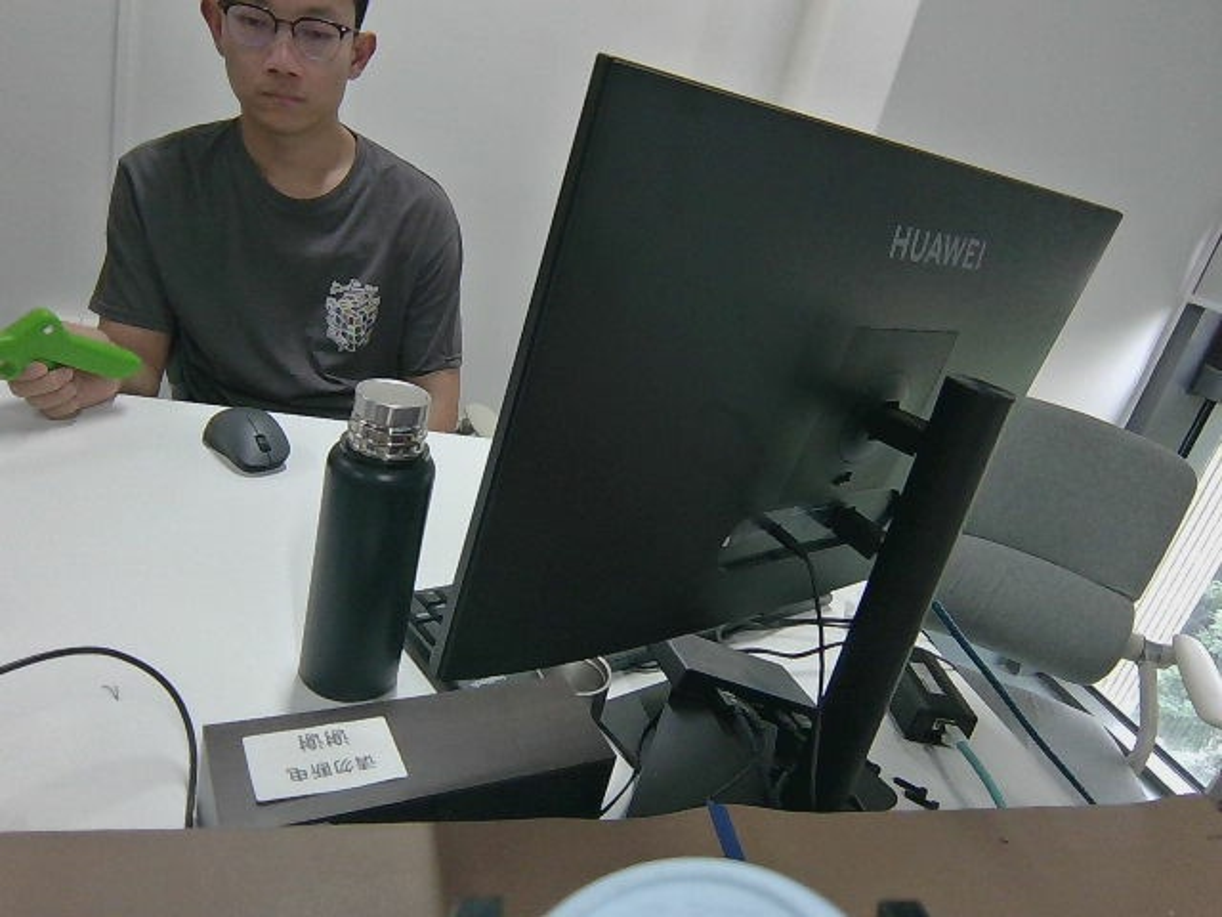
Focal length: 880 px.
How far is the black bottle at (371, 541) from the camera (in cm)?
57.2
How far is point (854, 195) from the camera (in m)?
0.451
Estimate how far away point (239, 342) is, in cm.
119.0
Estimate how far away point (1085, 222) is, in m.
0.638
